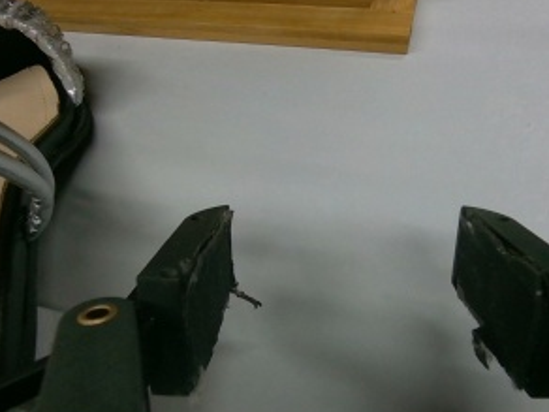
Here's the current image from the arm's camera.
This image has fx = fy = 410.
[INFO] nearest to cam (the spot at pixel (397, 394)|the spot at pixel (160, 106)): the spot at pixel (397, 394)
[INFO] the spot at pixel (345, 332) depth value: 11.8 cm
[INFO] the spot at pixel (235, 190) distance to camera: 15.4 cm
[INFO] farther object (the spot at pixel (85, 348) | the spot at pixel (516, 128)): the spot at pixel (516, 128)
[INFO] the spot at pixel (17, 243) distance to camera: 10.1 cm
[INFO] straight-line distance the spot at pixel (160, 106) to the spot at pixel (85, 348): 14.6 cm
